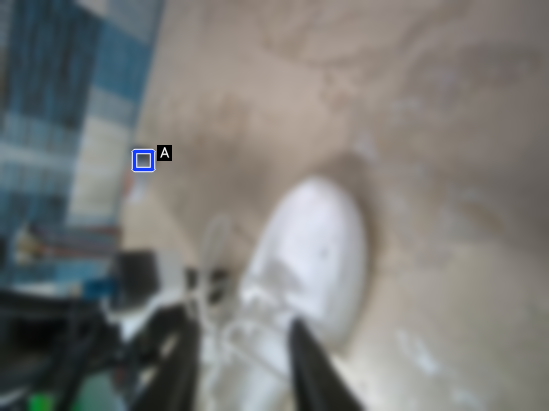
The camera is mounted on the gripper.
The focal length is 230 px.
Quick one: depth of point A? The camera is 0.471 m from point A.
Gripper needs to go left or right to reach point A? Left, as far as I can tell.
